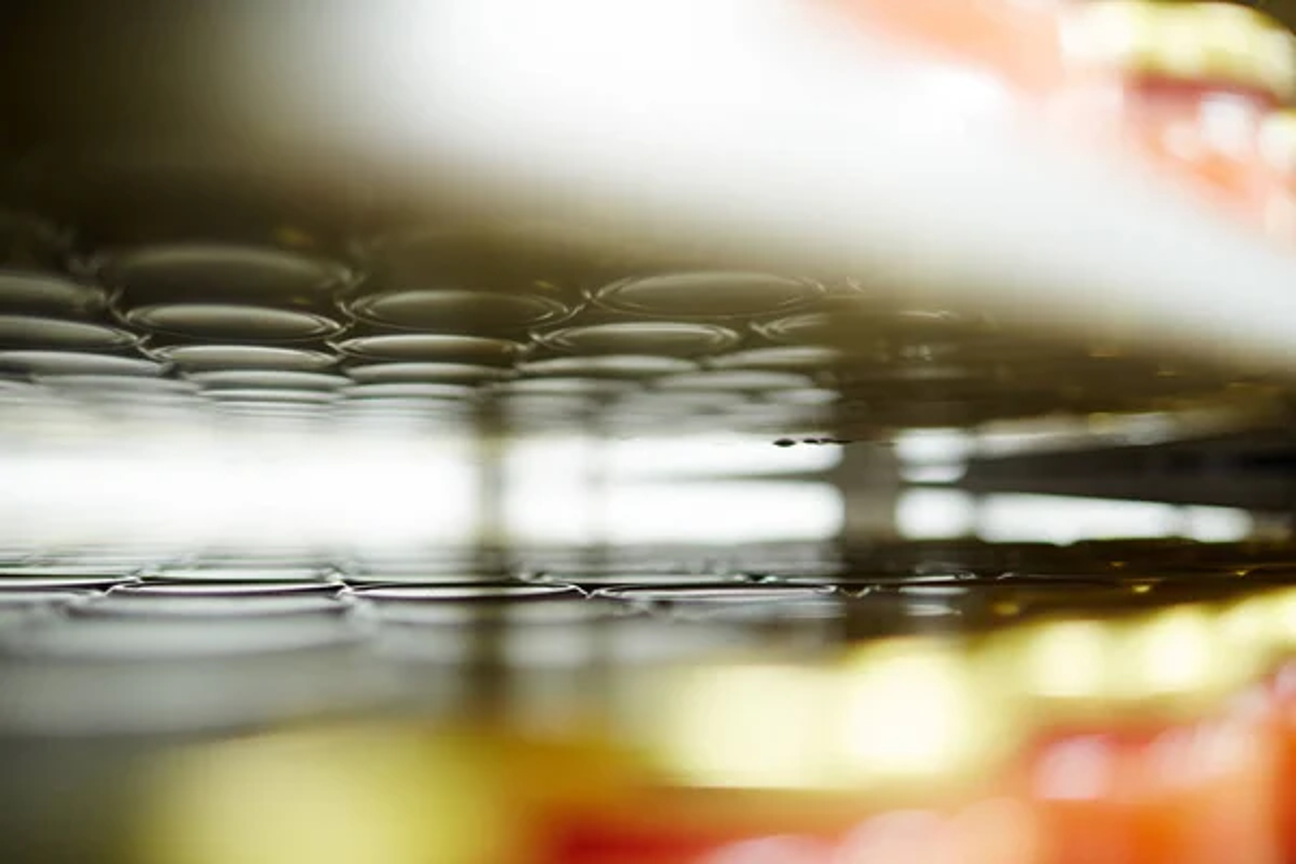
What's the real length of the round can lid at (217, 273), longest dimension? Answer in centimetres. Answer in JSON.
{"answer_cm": 7.4}
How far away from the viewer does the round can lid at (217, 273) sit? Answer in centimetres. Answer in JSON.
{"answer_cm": 53.7}
